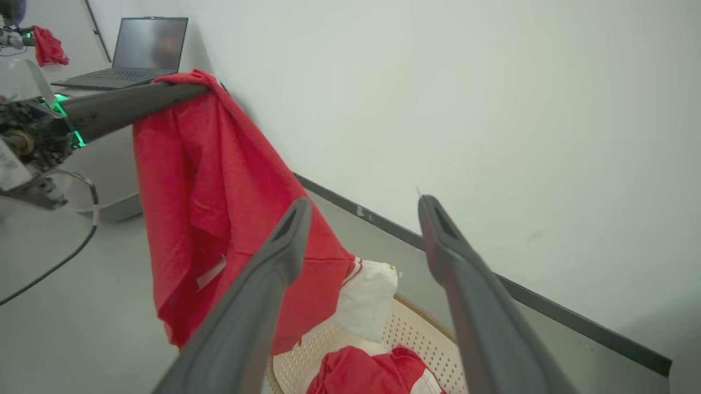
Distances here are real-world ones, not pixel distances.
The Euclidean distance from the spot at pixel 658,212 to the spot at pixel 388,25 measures 48.9 cm.
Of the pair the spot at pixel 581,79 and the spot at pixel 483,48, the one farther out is the spot at pixel 483,48.
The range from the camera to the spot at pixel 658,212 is 35.6 cm.
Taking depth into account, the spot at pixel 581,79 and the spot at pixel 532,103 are 6.1 cm apart.
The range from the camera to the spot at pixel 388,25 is 46.7 cm.
